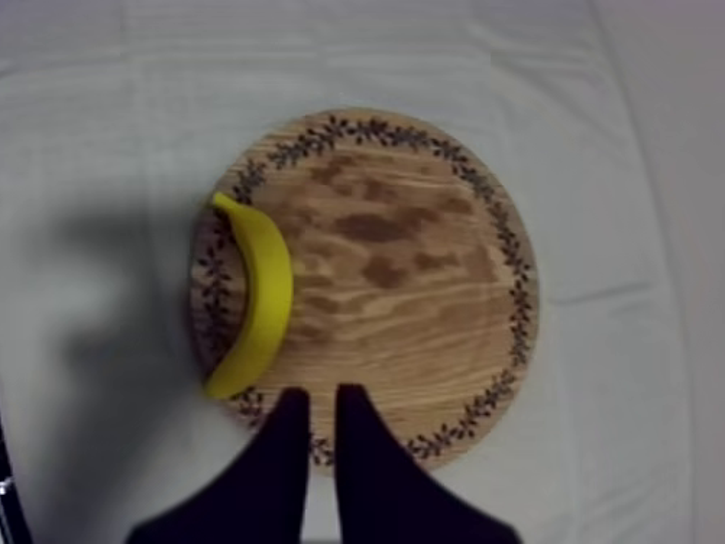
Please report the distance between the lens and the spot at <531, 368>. 0.499 meters
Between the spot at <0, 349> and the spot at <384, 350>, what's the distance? 0.300 meters
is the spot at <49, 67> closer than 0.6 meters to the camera yes
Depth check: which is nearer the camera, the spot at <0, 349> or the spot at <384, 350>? the spot at <0, 349>
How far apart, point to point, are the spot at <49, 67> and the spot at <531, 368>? 0.495 meters
